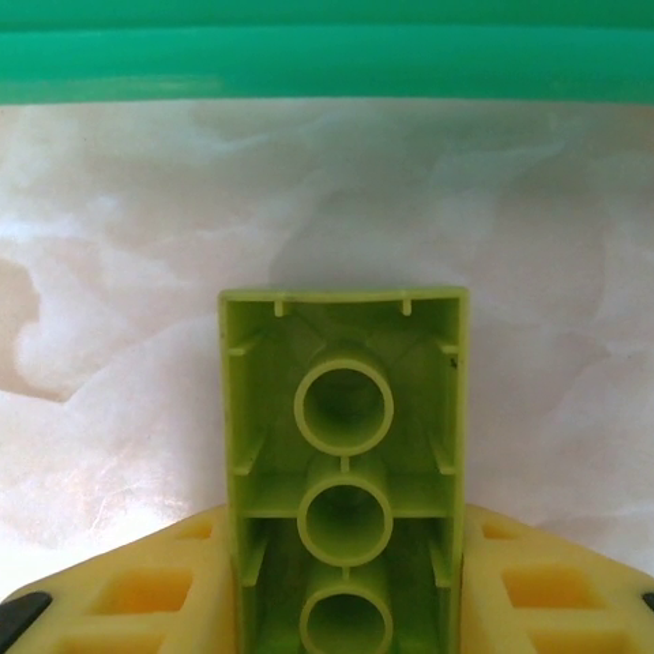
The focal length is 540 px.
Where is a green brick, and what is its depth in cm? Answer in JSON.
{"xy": [346, 382], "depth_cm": 8.8}
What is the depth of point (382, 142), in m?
0.09
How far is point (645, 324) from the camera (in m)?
0.09
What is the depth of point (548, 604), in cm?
7.2
